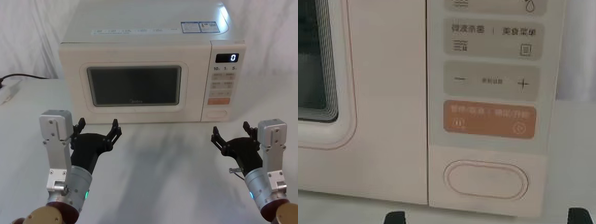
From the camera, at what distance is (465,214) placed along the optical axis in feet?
1.023

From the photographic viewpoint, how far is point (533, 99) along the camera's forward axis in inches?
9.77

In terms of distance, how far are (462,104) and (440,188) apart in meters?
0.068

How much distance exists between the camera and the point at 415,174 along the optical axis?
11.38 inches

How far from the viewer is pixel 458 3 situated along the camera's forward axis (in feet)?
0.759

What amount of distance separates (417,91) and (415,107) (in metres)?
0.012

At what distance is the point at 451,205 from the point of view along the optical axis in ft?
0.969

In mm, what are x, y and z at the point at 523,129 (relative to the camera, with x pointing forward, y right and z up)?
(258, 49, -11)

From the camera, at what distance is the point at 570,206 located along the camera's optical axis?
32.1cm

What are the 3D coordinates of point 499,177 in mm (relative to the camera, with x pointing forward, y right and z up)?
(277, 36, -44)

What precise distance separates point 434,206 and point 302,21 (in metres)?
0.156

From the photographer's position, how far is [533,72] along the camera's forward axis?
0.790ft

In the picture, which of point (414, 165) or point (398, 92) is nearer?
point (398, 92)

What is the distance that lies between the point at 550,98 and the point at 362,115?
124 mm

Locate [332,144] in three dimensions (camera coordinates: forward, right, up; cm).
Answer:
(29.2, -8.0, -2.2)

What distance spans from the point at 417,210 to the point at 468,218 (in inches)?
1.56

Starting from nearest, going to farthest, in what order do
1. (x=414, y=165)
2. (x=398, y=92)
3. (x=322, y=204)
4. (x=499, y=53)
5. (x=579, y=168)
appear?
(x=499, y=53)
(x=398, y=92)
(x=414, y=165)
(x=322, y=204)
(x=579, y=168)

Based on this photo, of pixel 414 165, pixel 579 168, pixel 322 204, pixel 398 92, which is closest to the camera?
pixel 398 92

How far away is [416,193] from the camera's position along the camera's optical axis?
0.973 feet

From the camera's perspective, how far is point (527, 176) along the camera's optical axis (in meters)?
0.273

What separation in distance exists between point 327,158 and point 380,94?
0.225ft

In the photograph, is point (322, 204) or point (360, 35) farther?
point (322, 204)
